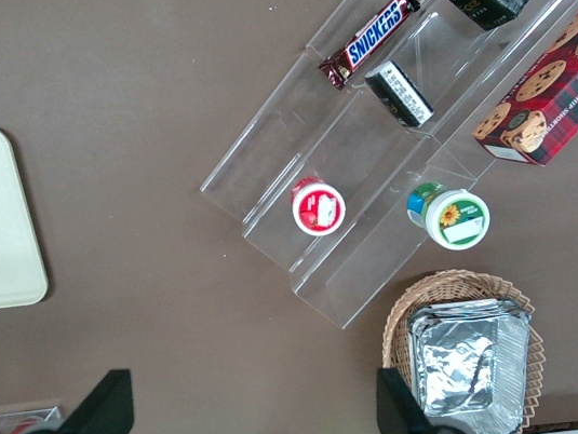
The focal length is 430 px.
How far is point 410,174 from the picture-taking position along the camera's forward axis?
55.9 centimetres

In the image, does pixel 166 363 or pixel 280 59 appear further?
pixel 166 363

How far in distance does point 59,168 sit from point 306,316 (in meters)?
0.407

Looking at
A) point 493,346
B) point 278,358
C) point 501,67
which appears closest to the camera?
point 501,67

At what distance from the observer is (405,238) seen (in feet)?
1.900

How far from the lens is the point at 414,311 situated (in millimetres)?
620

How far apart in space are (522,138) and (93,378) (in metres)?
0.659

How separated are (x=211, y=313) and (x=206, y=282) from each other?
0.051m

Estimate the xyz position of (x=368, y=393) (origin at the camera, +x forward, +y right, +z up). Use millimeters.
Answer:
(689, 129, -285)

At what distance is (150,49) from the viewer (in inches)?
21.74

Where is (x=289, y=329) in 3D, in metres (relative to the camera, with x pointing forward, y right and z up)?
(0.653, 0.000, -0.173)

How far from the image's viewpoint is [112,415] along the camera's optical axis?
12.2cm

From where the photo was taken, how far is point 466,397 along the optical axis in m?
0.617

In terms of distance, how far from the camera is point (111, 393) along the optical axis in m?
0.120

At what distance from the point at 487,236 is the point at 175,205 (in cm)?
45.3

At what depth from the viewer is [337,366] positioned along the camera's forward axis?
67.4 centimetres

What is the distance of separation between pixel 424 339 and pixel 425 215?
270mm

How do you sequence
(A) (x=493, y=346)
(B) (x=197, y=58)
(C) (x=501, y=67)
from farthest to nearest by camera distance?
1. (A) (x=493, y=346)
2. (B) (x=197, y=58)
3. (C) (x=501, y=67)

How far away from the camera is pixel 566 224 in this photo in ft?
2.080

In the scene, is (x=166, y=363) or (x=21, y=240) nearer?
(x=21, y=240)

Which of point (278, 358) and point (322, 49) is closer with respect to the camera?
point (322, 49)

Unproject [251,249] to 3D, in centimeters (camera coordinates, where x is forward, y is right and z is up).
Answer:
(62.2, -5.5, -4.8)

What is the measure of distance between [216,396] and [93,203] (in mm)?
352
